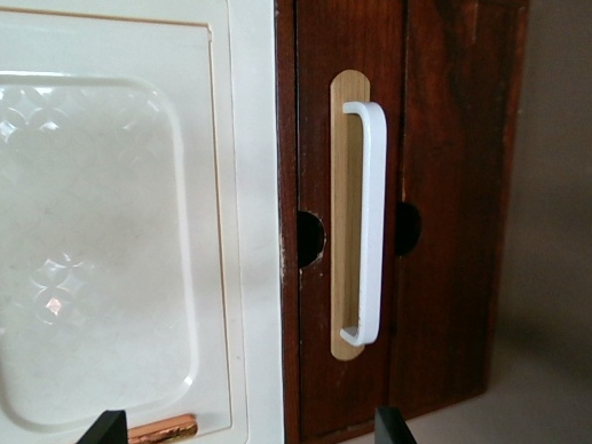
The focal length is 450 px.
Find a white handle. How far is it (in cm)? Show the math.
Position in the image: (364, 333)
Edges: (362, 343), (364, 102)
Size in pixels = sqrt((364 - 362)^2 + (343 - 102)^2) = 241 px
Actual size: about 16.0 cm
Distance from the camera = focal length * actual size / size in pixels = 450 * 16.0 / 241 = 29.9 cm
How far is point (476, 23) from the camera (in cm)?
30.9
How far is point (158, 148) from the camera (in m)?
0.255
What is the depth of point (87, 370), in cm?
27.4
